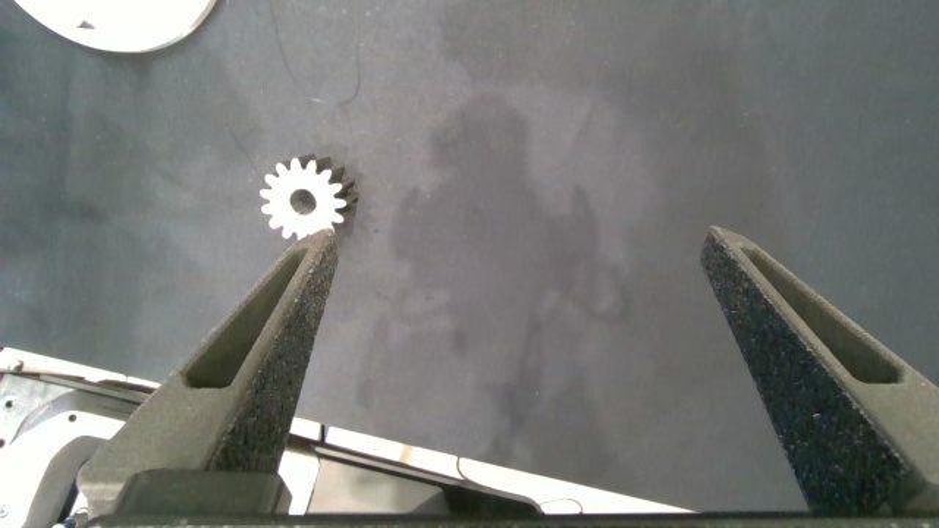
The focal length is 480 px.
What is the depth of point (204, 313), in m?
0.333
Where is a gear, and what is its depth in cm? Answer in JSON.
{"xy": [304, 204], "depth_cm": 28.9}
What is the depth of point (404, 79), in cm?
28.7
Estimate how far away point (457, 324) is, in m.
0.335
